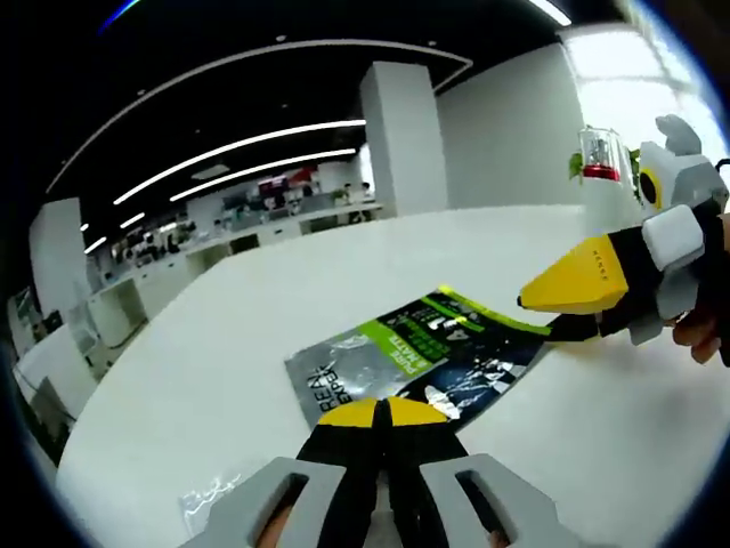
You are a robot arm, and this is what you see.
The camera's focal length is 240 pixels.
Figure out whether the spot at pixel (342, 240) or the spot at pixel (489, 250) is nearer the camera.
The spot at pixel (489, 250).
Give the depth of the spot at pixel (303, 376) relative to the camera. In inches, please.
5.8 in.
which one is more distant the spot at pixel (332, 184) or the spot at pixel (467, 442)
The spot at pixel (332, 184).
Given the spot at pixel (259, 288) and the spot at pixel (348, 248), return the one farther from the camera.
The spot at pixel (348, 248).
